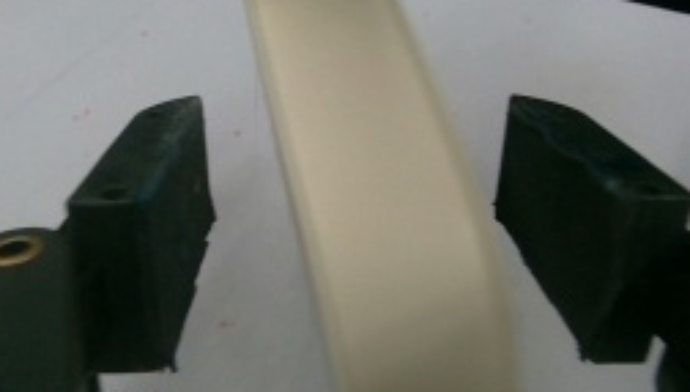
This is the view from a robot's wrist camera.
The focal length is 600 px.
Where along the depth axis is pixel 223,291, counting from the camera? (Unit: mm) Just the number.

224

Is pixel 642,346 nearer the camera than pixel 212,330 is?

yes

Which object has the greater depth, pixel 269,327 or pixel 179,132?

pixel 269,327

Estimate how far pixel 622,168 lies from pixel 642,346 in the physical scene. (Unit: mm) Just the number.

26

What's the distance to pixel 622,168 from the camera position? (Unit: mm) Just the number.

88

